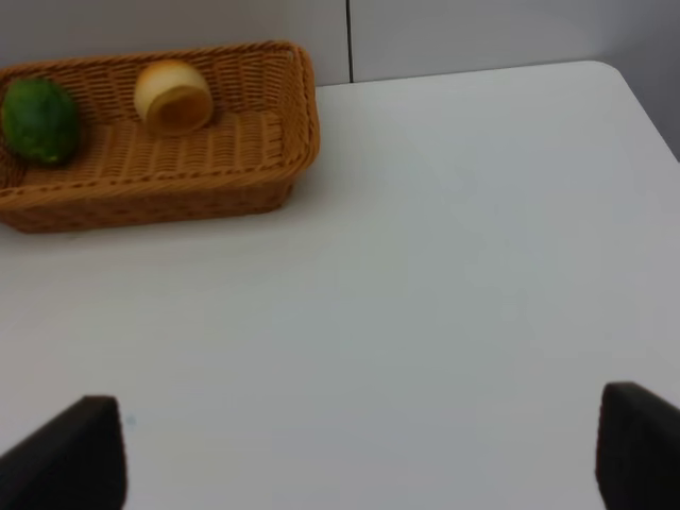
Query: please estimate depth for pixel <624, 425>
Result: In camera coordinates, pixel <624, 425> has a depth of 108 mm.
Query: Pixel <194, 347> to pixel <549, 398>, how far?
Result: Pixel <549, 398> lies at a distance from pixel <194, 347> of about 237 mm.
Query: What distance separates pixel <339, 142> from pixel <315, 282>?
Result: The straight-line distance between pixel <339, 142> and pixel <315, 282> is 177 mm.
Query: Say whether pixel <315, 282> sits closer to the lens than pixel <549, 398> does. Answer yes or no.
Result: No
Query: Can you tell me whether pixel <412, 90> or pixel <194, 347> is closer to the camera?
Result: In the comparison between pixel <412, 90> and pixel <194, 347>, the closer to the camera is pixel <194, 347>.
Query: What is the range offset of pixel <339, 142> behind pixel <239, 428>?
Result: The depth of pixel <339, 142> exceeds that of pixel <239, 428> by 201 mm.
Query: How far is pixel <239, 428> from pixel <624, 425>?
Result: A straight line from pixel <239, 428> to pixel <624, 425> would be 322 mm long.
